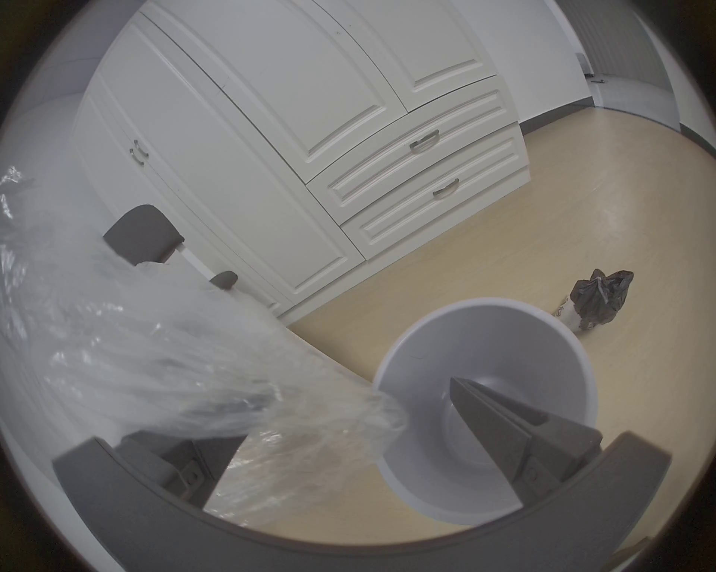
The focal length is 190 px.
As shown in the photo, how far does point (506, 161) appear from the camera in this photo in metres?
0.533

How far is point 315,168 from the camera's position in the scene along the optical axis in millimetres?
547

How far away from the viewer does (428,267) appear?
0.656 m

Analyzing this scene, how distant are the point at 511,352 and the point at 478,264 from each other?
377mm

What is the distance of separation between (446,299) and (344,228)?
0.419 meters

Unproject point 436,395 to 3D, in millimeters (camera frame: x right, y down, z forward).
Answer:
(137, 191, 297)

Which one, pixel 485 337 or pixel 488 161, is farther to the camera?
pixel 488 161

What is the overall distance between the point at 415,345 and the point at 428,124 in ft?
2.090

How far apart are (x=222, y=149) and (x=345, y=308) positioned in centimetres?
74.0

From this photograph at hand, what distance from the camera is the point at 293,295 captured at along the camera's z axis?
2.800 ft

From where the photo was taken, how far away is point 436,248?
2.290 ft

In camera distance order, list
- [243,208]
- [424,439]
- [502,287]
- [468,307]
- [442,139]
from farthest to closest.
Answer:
[243,208], [442,139], [502,287], [424,439], [468,307]

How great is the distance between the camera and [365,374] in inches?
20.48

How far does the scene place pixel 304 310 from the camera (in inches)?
36.35

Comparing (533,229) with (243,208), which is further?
(243,208)

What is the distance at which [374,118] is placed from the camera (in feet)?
1.528

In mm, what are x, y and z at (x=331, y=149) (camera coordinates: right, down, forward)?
(-84, -420, 517)

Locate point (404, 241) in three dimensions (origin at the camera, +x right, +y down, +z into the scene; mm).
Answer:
(181, -178, 742)

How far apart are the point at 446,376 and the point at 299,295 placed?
27.91 inches

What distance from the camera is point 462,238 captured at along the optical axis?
0.639m

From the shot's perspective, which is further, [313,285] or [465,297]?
[313,285]

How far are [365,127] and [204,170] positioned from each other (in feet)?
1.835

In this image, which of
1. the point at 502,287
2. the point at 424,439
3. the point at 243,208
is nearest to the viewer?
the point at 424,439
